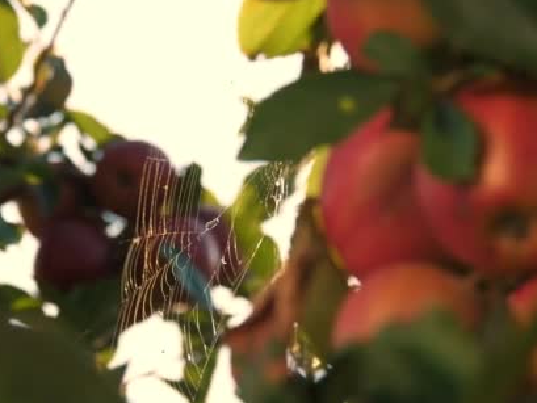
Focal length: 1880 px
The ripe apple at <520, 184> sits 71.9 cm from the camera.
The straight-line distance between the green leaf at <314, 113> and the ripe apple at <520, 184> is 9.5 cm.
